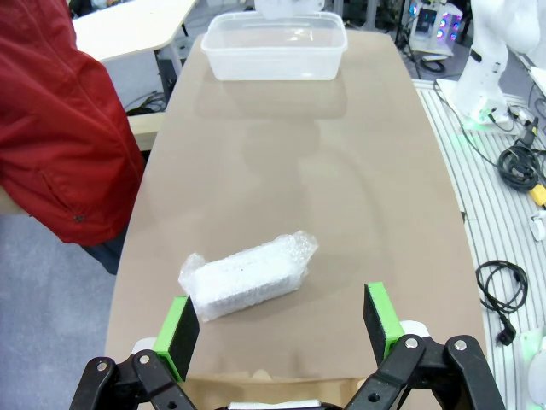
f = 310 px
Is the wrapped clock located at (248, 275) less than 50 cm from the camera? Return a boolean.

true

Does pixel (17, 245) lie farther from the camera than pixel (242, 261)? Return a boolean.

true

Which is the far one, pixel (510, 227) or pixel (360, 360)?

pixel (510, 227)

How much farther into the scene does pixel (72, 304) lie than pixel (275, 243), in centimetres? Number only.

94.6

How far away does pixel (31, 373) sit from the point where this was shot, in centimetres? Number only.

113.2

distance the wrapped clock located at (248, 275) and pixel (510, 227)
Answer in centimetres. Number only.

67.2

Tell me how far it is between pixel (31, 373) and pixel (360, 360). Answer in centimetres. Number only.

176.6

